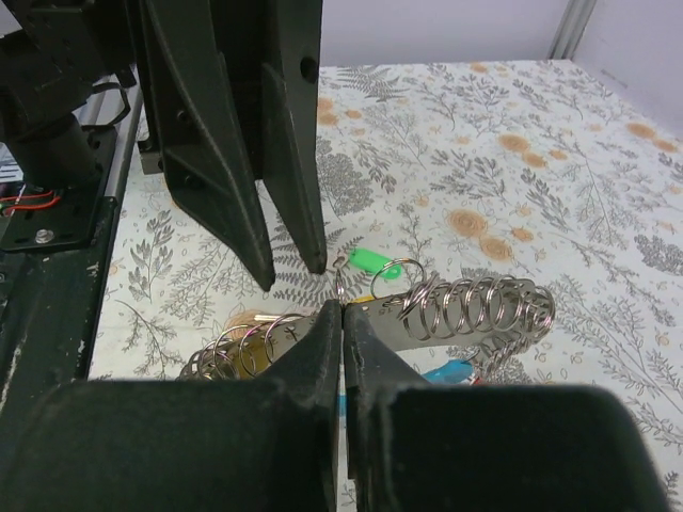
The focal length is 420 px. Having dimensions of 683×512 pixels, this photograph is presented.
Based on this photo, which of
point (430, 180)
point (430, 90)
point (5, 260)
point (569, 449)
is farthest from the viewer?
point (430, 90)

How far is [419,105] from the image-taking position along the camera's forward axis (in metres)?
0.581

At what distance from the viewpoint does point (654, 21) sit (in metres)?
0.597

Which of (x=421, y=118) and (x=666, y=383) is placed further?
(x=421, y=118)

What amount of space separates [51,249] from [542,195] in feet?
1.591

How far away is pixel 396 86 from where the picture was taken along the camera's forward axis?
616 mm

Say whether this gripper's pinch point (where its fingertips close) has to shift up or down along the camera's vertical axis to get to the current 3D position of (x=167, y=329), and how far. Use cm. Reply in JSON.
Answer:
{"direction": "down", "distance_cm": 3.3}

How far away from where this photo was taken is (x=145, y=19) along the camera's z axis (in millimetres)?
145

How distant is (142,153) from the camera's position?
19.1 centimetres

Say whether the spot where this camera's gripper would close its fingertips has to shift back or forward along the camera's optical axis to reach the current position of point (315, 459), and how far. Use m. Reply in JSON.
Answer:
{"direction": "back", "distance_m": 0.095}

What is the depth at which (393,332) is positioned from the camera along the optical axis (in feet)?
0.591

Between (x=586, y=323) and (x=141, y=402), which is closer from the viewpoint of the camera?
(x=141, y=402)

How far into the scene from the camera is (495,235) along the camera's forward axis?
1.342 feet

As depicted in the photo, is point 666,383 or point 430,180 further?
point 430,180

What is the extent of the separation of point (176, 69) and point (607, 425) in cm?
15.5

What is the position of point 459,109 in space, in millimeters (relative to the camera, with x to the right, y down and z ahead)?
(159, -211, 580)

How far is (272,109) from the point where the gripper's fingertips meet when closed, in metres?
0.088

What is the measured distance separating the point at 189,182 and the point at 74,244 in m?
0.239

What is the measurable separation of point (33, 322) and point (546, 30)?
85.7 centimetres

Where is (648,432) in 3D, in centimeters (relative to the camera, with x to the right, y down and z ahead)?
(20.8, 11.8, 28.4)

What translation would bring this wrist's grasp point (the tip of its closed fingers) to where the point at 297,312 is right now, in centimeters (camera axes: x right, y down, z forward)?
(-3.8, 2.2, 18.5)

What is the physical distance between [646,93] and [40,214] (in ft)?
2.630

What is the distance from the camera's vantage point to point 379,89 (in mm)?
607

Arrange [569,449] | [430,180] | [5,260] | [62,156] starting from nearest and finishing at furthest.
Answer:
[569,449]
[5,260]
[62,156]
[430,180]

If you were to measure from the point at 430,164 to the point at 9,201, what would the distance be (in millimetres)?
435

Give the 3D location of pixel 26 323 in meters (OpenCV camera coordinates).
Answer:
(-0.240, 0.047, 0.310)

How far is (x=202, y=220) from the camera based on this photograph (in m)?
0.183
